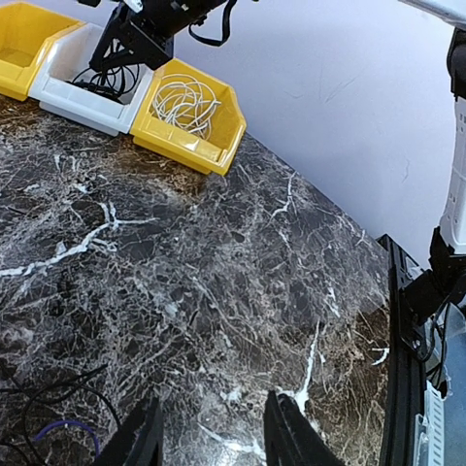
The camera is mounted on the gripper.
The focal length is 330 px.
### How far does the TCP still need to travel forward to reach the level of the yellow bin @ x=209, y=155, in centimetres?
Approx. 31.0cm

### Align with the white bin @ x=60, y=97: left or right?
Left

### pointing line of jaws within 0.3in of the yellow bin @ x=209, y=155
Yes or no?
No

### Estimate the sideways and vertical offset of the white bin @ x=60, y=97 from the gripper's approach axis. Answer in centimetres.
Left 15.7cm and up 9.4cm

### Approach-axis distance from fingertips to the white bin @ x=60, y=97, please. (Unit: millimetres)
Approx. 275mm

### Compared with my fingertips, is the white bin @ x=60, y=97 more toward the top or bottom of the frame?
Top

